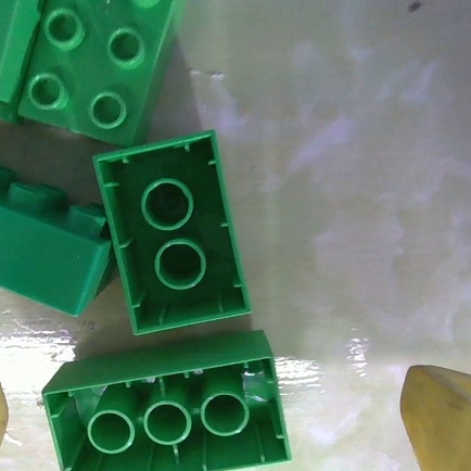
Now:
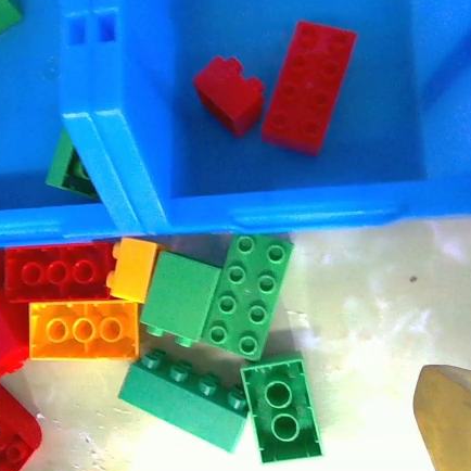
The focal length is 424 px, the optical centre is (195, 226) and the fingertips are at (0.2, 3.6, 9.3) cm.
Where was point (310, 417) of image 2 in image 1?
[228, 247]
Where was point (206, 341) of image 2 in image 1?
[25, 106]
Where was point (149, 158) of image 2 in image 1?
out of view
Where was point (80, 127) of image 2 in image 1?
out of view
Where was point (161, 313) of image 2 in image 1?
out of view
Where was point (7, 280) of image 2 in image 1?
out of view
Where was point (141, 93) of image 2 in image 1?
out of view
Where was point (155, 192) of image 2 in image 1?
out of view
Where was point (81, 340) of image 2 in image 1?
out of view
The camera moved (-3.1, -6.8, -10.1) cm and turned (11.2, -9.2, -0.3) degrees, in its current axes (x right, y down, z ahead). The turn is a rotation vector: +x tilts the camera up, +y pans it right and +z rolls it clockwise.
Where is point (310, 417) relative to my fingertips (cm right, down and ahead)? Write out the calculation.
Match in image 1: (228, 247)
Lens distortion: small
With the camera's turn undone = (228, 247) rotated by (-11.2, 9.2, 0.3) degrees = (300, 334)
Disparity in y = 334 - 417 = -83 px
Pixels from centre = 334 - 226 = 108 px
Depth = (focal length × move down - pixels from centre × move ahead) / disparity = (424 × (-6.8) - 108 × (-10.1)) / (-83) = (-2883.2 - (-1090.8)) / (-83) = -1792.4 / (-83) = 21.6 cm
Right of the camera = (x - centre x) × depth / focal length = (310 - 195) × 21.6 / 424 = 5.9 cm
Down from the camera = (y - centre y) × depth / focal length = (417 - 226) × 21.6 / 424 = 9.7 cm
From the fingertips = (right, down, depth) - fingertips = (5.9, 9.7, 21.6) - (0.2, 3.6, 9.3) = (5.7, 6.1, 12.3) cm
Is that point where the fingertips would close? no
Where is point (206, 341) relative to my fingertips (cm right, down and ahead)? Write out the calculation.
Match in image 1: (25, 106)
Lens distortion: small
With the camera's turn undone = (25, 106) rotated by (-11.2, 9.2, 0.3) degrees = (105, 195)
Disparity in y = 195 - 341 = -146 px
Pixels from centre = 195 - 226 = -31 px
Depth = (focal length × move down - pixels from centre × move ahead) / disparity = (424 × (-6.8) - (-31) × (-10.1)) / (-146) = (-2883.2 - 313.1) / (-146) = -3196.3 / (-146) = 21.9 cm
Right of the camera = (x - centre x) × depth / focal length = (206 - 195) × 21.9 / 424 = 0.6 cm
Down from the camera = (y - centre y) × depth / focal length = (341 - 226) × 21.9 / 424 = 5.9 cm
From the fingertips = (right, down, depth) - fingertips = (0.6, 5.9, 21.9) - (0.2, 3.6, 9.3) = (0.4, 2.3, 12.6) cm
Is that point where the fingertips would close? no
